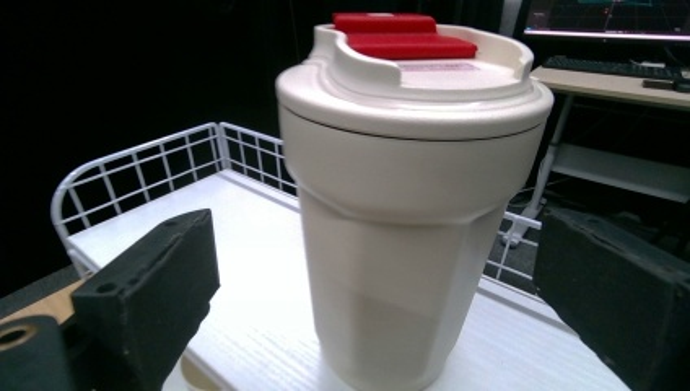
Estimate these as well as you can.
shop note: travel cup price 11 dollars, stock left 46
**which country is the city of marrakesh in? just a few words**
it's in morocco

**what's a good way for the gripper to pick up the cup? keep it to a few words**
grip its sides, keep it upright

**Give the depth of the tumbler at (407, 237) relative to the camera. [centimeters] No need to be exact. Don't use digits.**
Eleven centimetres

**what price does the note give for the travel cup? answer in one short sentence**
the travel cup is priced at 11 dollars.

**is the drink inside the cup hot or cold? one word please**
unknown

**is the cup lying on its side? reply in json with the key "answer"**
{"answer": "no"}

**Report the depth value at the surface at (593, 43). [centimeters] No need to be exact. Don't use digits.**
One hundred forty-eight centimetres

